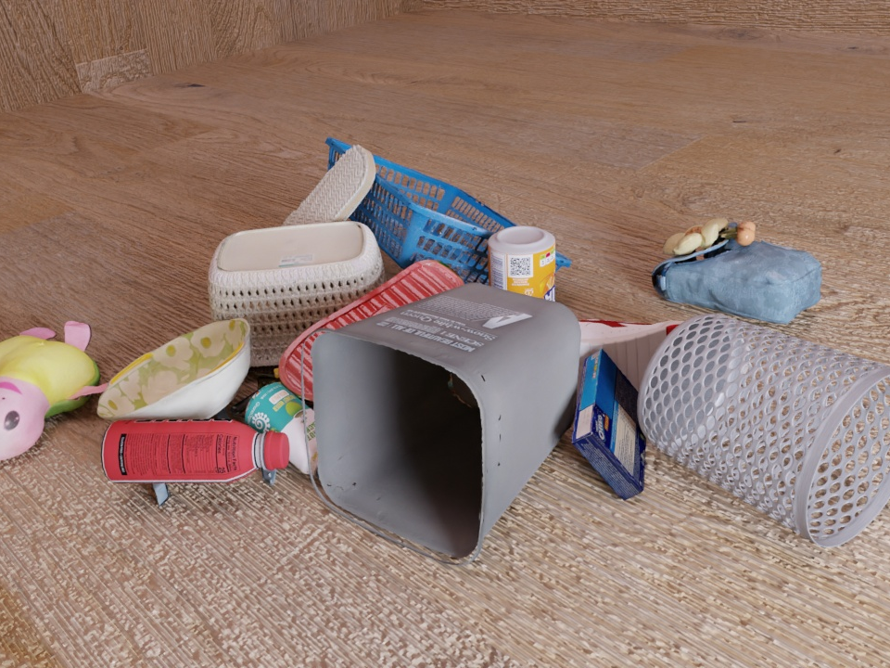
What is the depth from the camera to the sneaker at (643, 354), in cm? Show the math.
Opposite edges: (580, 331), (750, 324)
Actual span across the view ≈ 19.1 cm
Apparent span = √((750 - 580)² + (331 - 324)²) = 170 px
Focal length ≈ 850 px
Depth = focal length · actual span / apparent span = 850 · 19.1 / 170 = 95.5 cm
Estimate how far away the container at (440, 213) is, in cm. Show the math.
Opposite edges: (350, 215), (487, 274)
Actual span across the view ≈ 21.3 cm
Apparent span = √((487 - 350)² + (274 - 215)²) = 149 px
Depth = focal length · actual span / apparent span = 850 · 21.3 / 149 = 121.5 cm
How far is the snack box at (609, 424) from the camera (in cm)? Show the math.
Opposite edges: (598, 350), (625, 499)
Actual span across the view ≈ 14.9 cm
Apparent span = √((625 - 598)² + (499 - 350)²) = 151 px
Depth = focal length · actual span / apparent span = 850 · 14.9 / 151 = 83.9 cm
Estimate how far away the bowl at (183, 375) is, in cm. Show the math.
Opposite edges: (98, 414), (251, 336)
Actual span across the view ≈ 19.0 cm
Apparent span = √((251 - 98)² + (414 - 336)²) = 172 px
Depth = focal length · actual span / apparent span = 850 · 19.0 / 172 = 93.9 cm
